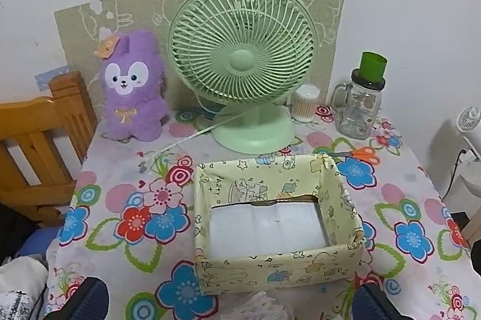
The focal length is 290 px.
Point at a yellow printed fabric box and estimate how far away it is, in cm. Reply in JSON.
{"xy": [273, 271], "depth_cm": 32.7}
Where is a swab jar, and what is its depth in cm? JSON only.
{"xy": [307, 102], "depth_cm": 58.7}
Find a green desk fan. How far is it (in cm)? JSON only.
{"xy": [245, 64], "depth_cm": 37.2}
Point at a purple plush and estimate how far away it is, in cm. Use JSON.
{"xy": [130, 87], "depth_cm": 51.2}
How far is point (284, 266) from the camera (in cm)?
32.0
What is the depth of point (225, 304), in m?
0.369
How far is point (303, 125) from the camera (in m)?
0.622
